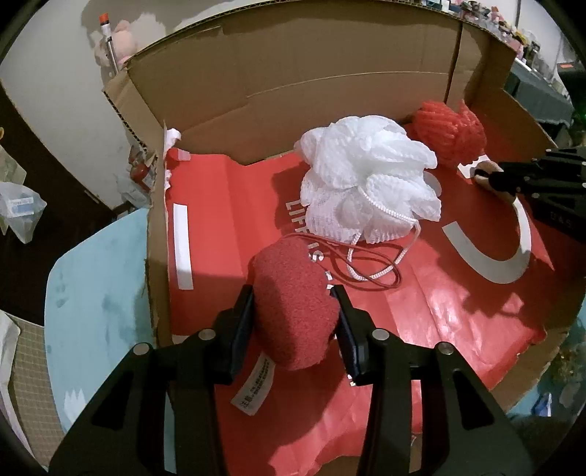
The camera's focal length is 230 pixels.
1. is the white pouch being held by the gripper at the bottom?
no, it isn't
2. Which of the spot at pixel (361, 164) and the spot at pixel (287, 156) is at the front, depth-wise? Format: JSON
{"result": "spot at pixel (361, 164)"}
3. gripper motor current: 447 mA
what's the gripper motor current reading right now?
the gripper motor current is 447 mA.
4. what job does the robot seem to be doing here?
it seems to be moving small pouches into or out of a box.
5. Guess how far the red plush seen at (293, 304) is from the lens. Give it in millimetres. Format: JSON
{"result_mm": 89}
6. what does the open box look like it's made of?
it looks like it's made of brown cardboard.
